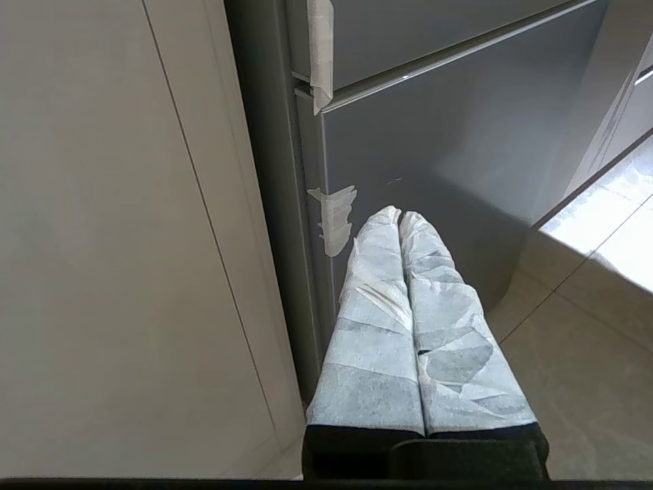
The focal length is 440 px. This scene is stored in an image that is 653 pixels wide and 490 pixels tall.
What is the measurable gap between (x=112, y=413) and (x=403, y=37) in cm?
55.2

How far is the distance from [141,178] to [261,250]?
7.49 inches

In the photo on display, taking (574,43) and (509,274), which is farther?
(509,274)

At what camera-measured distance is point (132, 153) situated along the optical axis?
400 millimetres

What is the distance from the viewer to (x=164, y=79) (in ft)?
1.25

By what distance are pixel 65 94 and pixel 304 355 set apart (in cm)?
55.0

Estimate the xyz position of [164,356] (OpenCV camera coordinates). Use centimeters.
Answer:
(-20.2, 14.1, 57.0)

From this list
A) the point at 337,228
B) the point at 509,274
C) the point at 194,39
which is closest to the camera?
the point at 194,39

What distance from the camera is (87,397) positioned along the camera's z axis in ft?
1.72

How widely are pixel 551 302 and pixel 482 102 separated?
2.794 feet

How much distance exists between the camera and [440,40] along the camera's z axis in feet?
1.51

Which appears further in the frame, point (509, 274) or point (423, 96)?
point (509, 274)

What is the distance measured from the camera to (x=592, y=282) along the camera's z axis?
1257 millimetres

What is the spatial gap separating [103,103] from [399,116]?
286 millimetres

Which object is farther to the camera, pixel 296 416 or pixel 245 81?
pixel 296 416

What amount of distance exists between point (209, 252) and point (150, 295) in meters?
0.08

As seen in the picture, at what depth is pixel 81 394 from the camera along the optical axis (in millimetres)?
516

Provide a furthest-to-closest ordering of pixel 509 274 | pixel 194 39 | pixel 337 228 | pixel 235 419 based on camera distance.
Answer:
1. pixel 509 274
2. pixel 235 419
3. pixel 337 228
4. pixel 194 39

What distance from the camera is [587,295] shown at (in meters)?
1.23

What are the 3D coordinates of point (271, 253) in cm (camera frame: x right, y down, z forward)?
(-7.2, 1.1, 59.1)

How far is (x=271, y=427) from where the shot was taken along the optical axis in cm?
87.9

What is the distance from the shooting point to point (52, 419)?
50.8 centimetres

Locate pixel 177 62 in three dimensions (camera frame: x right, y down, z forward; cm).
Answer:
(-12.4, -15.2, 37.9)
